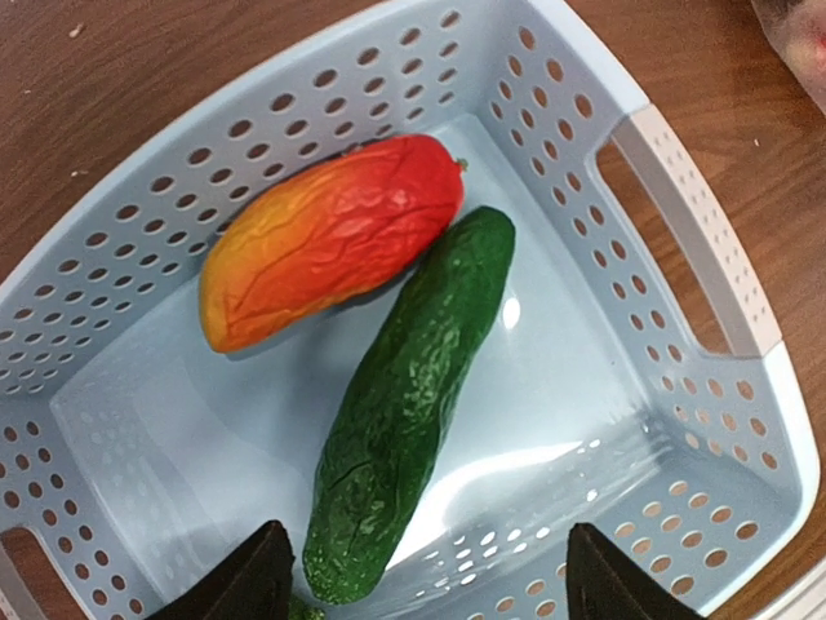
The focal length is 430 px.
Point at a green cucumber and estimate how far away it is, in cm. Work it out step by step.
Location: (413, 399)
Endpoints: (350, 381), (449, 421)
Size in pixels = √((449 − 350)² + (421 − 381)²) = 107 px
True size ≈ 3.7 cm
Depth = focal length × true size / size in pixels = 430 × 3.7 / 107 = 14.9 cm
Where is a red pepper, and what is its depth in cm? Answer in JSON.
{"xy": [336, 239], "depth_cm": 13.7}
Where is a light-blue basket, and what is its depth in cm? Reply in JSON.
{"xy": [684, 218], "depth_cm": 10.3}
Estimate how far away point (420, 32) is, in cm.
11.4
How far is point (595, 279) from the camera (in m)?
0.17
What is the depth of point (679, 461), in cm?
16.8
